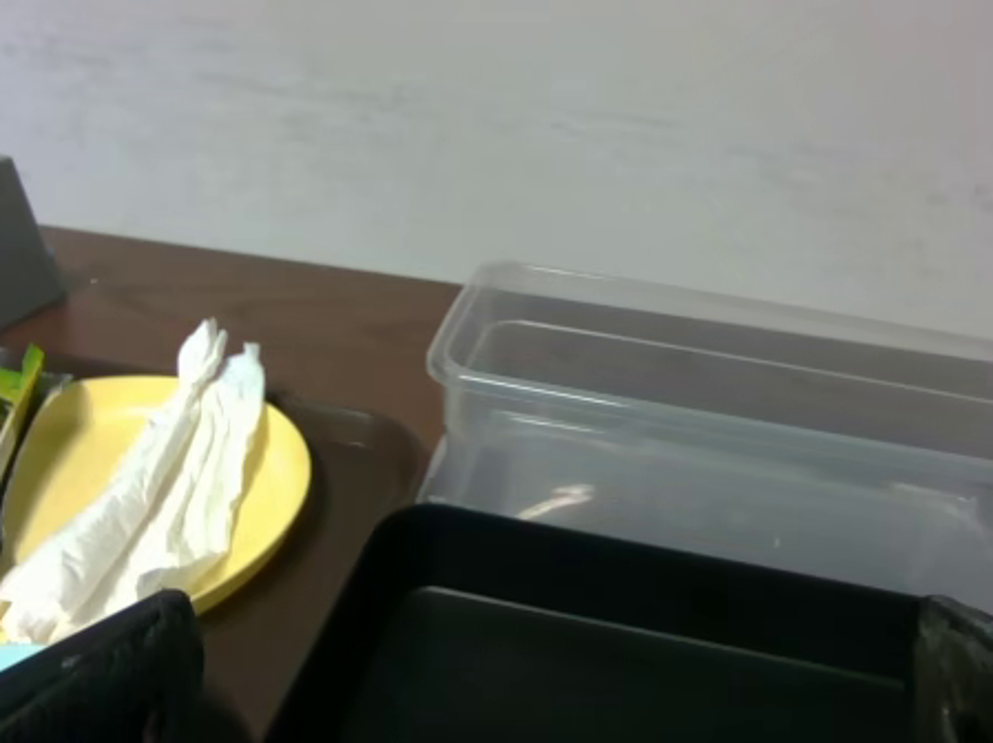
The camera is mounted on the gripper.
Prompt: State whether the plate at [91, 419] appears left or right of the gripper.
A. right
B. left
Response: B

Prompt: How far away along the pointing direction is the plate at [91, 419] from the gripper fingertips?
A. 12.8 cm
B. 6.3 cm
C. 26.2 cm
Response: C

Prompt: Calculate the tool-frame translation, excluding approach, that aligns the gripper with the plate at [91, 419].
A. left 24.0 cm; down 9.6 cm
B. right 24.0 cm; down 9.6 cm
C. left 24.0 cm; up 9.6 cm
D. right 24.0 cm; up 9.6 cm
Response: A

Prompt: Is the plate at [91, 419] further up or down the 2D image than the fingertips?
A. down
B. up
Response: B

